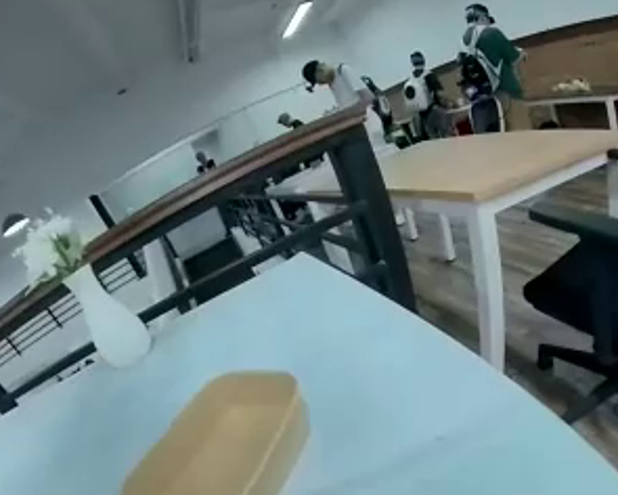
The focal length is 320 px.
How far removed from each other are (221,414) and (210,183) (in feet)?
1.836

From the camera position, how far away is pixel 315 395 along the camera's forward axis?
0.292m

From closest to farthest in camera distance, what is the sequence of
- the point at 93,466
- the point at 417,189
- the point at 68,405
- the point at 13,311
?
the point at 93,466
the point at 68,405
the point at 13,311
the point at 417,189

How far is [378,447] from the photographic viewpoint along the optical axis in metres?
0.215

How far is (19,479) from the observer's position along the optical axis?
0.256m

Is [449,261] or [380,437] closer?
[380,437]

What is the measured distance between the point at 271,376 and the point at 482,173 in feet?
2.974

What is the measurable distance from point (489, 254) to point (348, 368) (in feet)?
2.230

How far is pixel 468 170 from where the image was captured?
100.7 centimetres

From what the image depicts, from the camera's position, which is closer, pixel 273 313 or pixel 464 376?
pixel 464 376

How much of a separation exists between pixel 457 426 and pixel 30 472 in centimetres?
56.2

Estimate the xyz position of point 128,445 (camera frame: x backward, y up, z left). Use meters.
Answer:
(-0.285, -0.230, 0.210)

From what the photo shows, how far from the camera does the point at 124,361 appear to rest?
0.492 m

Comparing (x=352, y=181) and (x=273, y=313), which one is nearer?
(x=273, y=313)

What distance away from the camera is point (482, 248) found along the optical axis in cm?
83.1

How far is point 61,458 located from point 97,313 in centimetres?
26.5

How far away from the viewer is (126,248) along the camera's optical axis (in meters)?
0.685

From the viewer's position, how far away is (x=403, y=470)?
0.625 ft

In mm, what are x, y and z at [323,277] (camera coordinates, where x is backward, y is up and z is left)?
(-561, -51, -26)

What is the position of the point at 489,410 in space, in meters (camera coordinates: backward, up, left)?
(-0.220, -0.111, -0.145)

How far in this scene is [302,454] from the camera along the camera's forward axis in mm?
225

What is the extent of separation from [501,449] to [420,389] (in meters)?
0.088

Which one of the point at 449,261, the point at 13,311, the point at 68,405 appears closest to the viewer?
the point at 68,405
